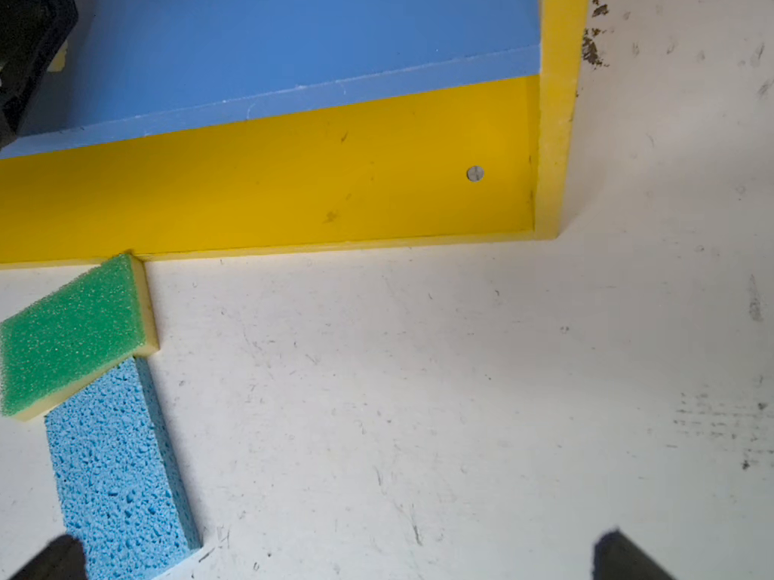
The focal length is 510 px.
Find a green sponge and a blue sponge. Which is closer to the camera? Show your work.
Green sponge: pixel (69, 336), depth ≈ 34.6 cm
Blue sponge: pixel (121, 481), depth ≈ 30.4 cm
Comparison: 30.4 < 34.6
Answer: blue sponge
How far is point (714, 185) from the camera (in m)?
0.261
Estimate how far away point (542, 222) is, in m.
0.262
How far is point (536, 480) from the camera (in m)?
0.245
